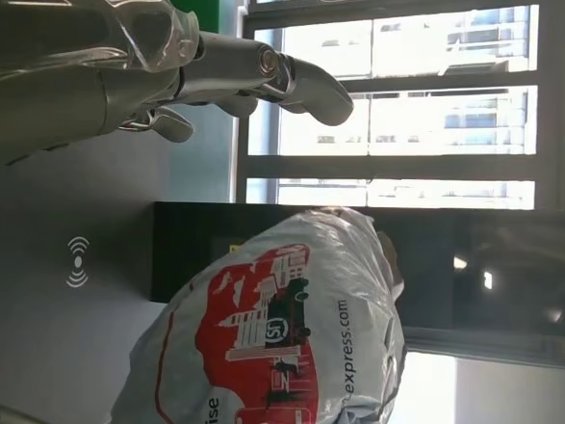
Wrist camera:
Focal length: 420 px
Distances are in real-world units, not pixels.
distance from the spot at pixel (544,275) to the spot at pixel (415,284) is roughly 137 mm
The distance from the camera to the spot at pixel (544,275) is 496 mm.
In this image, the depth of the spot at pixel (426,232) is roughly 518 mm.
